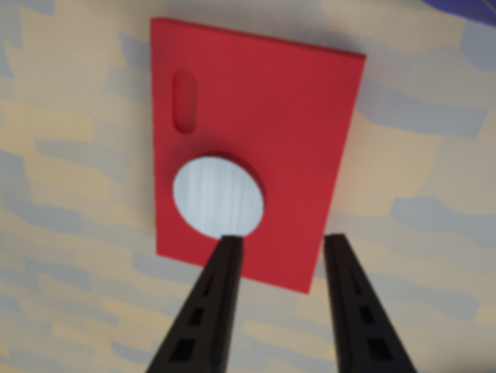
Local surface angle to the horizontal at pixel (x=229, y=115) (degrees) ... 0°
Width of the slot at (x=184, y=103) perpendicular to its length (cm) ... 1.0 cm
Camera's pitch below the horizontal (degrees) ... 57°
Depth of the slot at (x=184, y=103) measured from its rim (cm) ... 0.3 cm
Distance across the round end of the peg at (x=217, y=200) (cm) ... 3.8 cm
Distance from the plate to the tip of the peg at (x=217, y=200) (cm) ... 0.7 cm
